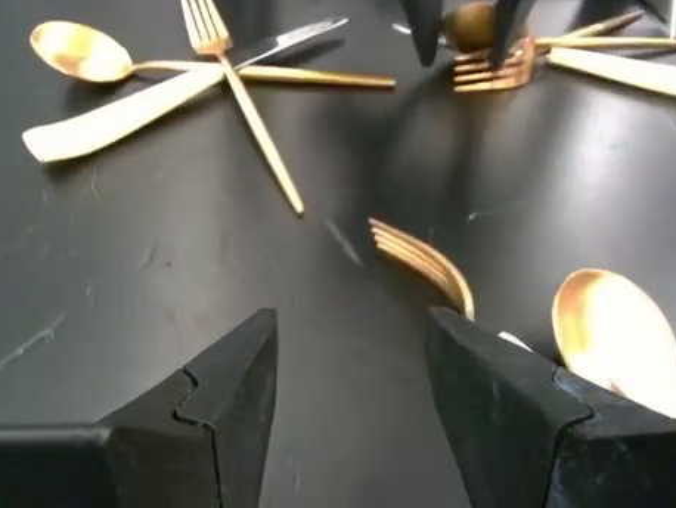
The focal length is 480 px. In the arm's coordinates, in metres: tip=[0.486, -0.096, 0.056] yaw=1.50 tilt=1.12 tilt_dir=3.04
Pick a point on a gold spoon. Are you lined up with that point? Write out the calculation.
Gold spoon: pixel (617, 344)
Where the gripper would land if lowered straight down: (332, 430)
Offset right in the image ≈ 0.093 m
Offset up in the image ≈ 0.022 m
Image right, in the arm's axes = (cos(yaw), sin(yaw)) = (cos(1.50), sin(1.50)) = (0.071, 0.997)
Image up, in the arm's axes = (-sin(yaw), cos(yaw)) = (-0.997, 0.071)
Move = offset right * image right + offset up * image up = 0.093 * (0.071, 0.997) + 0.022 * (-0.997, 0.071) = (-0.015, 0.094) m
Goal = tip + move = (0.486, -0.096) + (-0.015, 0.094) = (0.471, -0.002) m
Length of the move = sqrt((-0.015)^2 + 0.094^2) = 0.095 m
Lined up (within 0.02 m)? 0.095 >= 0.02, so no
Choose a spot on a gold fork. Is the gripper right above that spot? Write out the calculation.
Gold fork: pixel (210, 40)
Where the gripper would land if lowered straight down: (332, 430)
Offset right in the image ≈ -0.067 m
Offset up in the image ≈ 0.228 m
Image right, in the arm's axes = (cos(yaw), sin(yaw)) = (cos(1.50), sin(1.50)) = (0.071, 0.997)
Image up, in the arm's axes = (-sin(yaw), cos(yaw)) = (-0.997, 0.071)
Move = offset right * image right + offset up * image up = -0.067 * (0.071, 0.997) + 0.228 * (-0.997, 0.071) = (-0.232, -0.051) m
Goal = tip + move = (0.486, -0.096) + (-0.232, -0.051) = (0.254, -0.147) m
Length of the move = sqrt((-0.232)^2 + (-0.051)^2) = 0.238 m
Lined up (within 0.02 m)? 0.238 >= 0.02, so no
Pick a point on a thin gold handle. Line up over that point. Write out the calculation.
Thin gold handle: pixel (253, 117)
Where the gripper would land if lowered straight down: (332, 430)
Offset right in the image ≈ -0.037 m
Offset up in the image ≈ 0.162 m
Image right, in the arm's axes = (cos(yaw), sin(yaw)) = (cos(1.50), sin(1.50)) = (0.071, 0.997)
Image up, in the arm's axes = (-sin(yaw), cos(yaw)) = (-0.997, 0.071)
Move = offset right * image right + offset up * image up = -0.037 * (0.071, 0.997) + 0.162 * (-0.997, 0.071) = (-0.164, -0.025) m
Goal = tip + move = (0.486, -0.096) + (-0.164, -0.025) = (0.322, -0.121) m
Length of the move = sqrt((-0.164)^2 + (-0.025)^2) = 0.166 m
Lined up before moving (within 0.02 m)? 0.166 >= 0.02, so no
